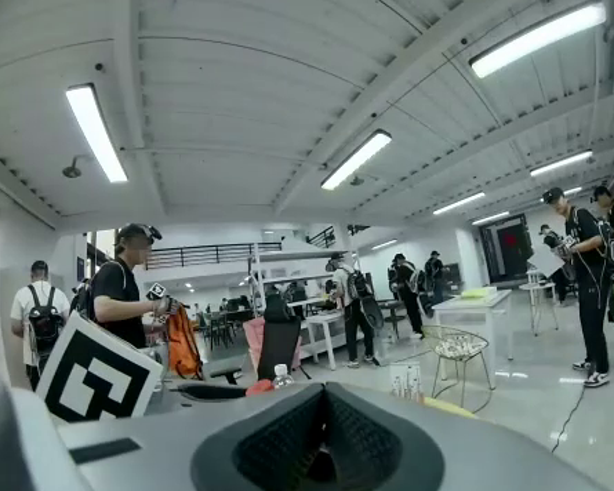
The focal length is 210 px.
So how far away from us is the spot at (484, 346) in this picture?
111.8 cm

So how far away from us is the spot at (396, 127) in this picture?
238.4 cm

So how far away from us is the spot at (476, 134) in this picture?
235.6 cm

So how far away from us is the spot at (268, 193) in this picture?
369.6 cm

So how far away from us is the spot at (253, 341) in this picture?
269.7 cm

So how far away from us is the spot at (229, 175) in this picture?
299.5 cm

